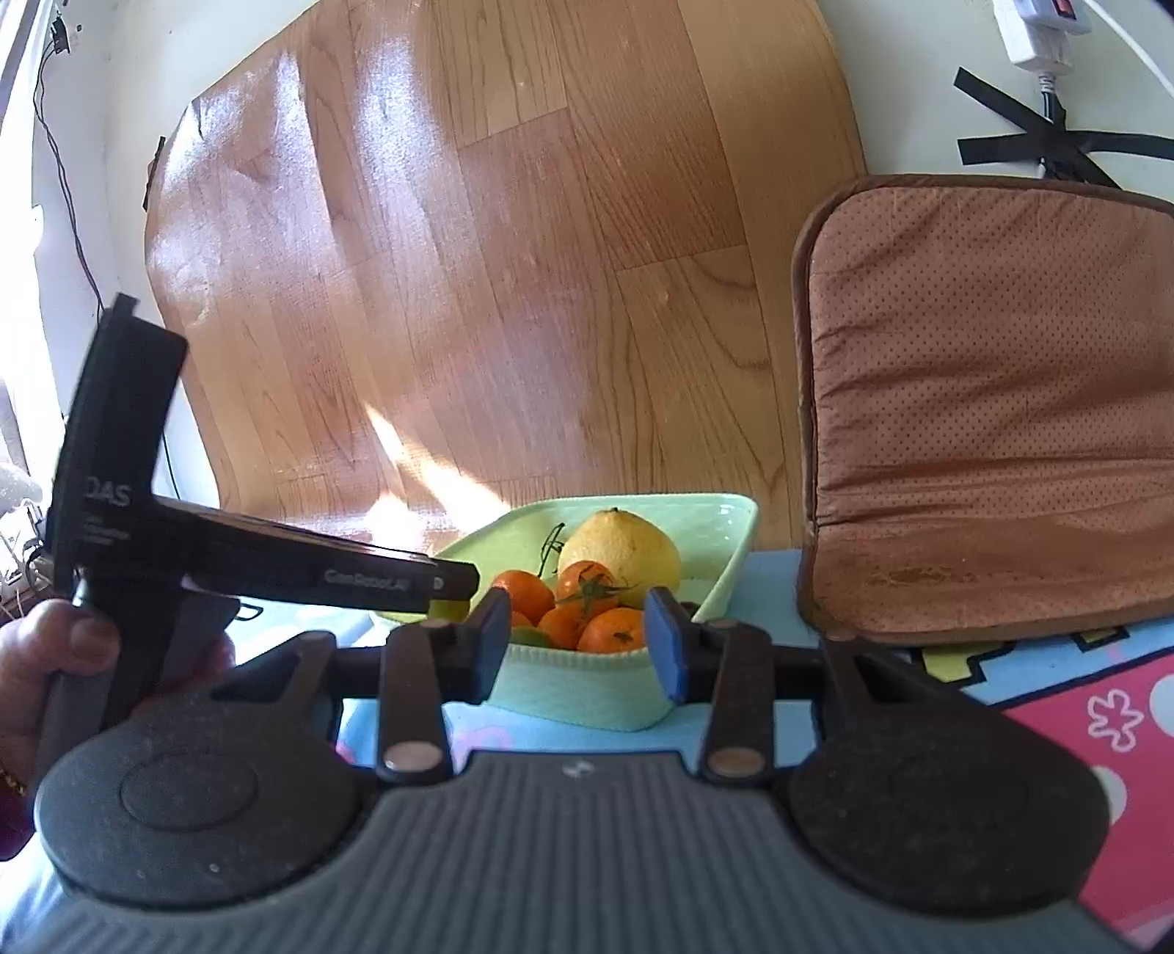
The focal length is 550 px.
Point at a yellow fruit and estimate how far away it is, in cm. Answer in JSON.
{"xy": [633, 548], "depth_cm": 27.1}
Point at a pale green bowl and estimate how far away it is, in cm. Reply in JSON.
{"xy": [711, 528], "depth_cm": 31.4}
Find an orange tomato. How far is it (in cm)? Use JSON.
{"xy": [617, 630], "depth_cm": 21.7}
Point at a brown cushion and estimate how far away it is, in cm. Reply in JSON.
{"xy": [988, 329], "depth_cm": 25.6}
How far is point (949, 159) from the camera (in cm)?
24.6
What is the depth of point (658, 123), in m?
0.28
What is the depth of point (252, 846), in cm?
3.8
